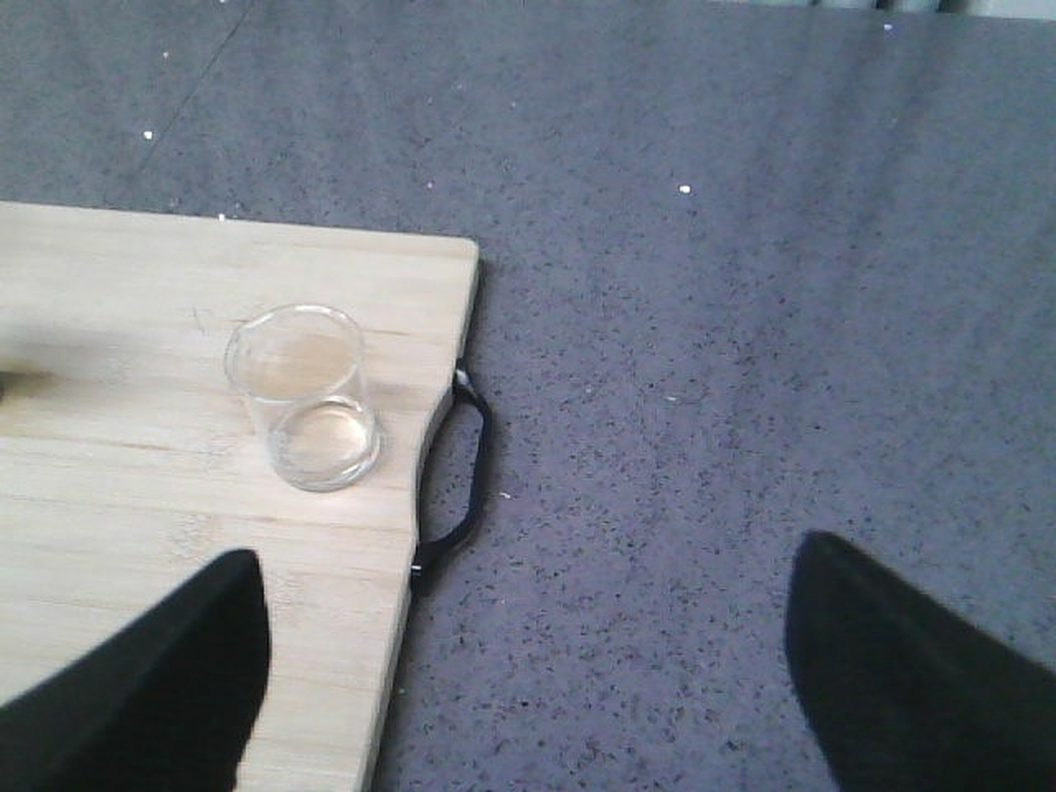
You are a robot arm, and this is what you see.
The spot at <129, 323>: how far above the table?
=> 0.7 inches
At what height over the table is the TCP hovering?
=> 7.3 inches
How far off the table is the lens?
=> 11.6 inches
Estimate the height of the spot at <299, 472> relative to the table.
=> 1.1 inches
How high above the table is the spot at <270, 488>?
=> 0.7 inches
